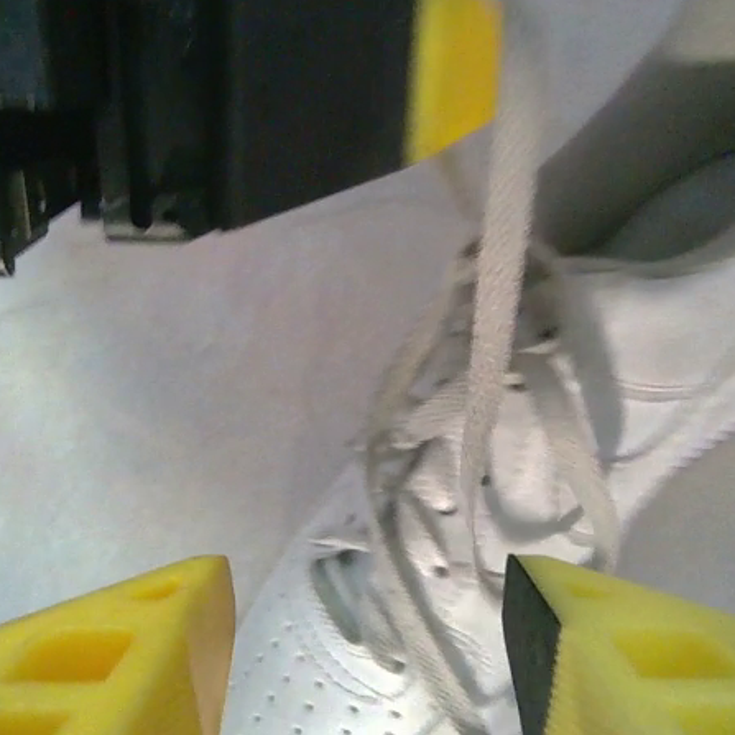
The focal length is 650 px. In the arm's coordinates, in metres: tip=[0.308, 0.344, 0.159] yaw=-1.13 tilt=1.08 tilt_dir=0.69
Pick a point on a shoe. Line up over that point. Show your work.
Shoe: pixel (701, 262)
Going straight down, the gripper lands at: (564, 678)
Offset right in the picture: about 0.062 m
Offset up in the picture: about 0.070 m
Picture right, in the arm's axes = (cos(yaw), sin(yaw)) = (cos(-1.13), sin(-1.13)) = (0.427, -0.904)
Picture up, in the arm's axes = (-sin(yaw), cos(yaw)) = (0.904, 0.427)
Move = offset right * picture right + offset up * picture up = 0.062 * (0.427, -0.904) + 0.070 * (0.904, 0.427) = (0.090, -0.026) m
New position = tip + move = (0.308, 0.344) + (0.090, -0.026) = (0.398, 0.318) m
Distance to move = sqrt(0.090^2 + (-0.026)^2) = 0.094 m
Lined up to begin with (within 0.02 m)? 0.094 >= 0.02, so no
